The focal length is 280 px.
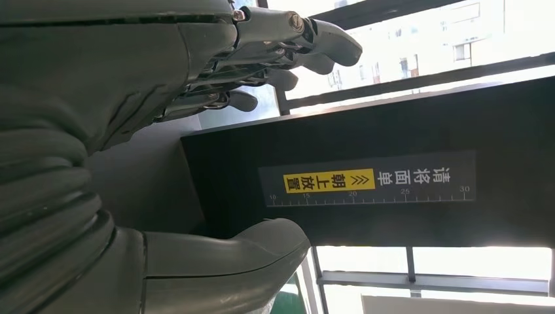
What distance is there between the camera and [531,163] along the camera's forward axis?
0.631 feet

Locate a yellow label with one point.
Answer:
[328, 181]

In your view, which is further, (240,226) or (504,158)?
(240,226)

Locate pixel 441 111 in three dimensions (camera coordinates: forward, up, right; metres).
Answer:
(0.198, 0.031, 0.115)

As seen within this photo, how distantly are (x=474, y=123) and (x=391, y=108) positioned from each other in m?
0.056

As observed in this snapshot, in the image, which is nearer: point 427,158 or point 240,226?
point 427,158

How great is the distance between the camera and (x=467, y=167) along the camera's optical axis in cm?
20.5

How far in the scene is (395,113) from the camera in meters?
0.208

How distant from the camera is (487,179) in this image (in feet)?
0.670

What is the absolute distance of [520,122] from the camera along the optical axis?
186mm

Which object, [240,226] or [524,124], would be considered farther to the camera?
[240,226]

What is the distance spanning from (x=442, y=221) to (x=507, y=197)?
4.7 centimetres

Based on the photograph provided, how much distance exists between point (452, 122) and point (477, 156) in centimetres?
3.2

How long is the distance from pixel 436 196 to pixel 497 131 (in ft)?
0.204

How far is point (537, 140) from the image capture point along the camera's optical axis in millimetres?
187

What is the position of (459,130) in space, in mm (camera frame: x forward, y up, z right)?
(199, 17, 129)

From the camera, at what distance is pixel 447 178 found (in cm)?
21.3

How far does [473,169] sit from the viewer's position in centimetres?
20.5
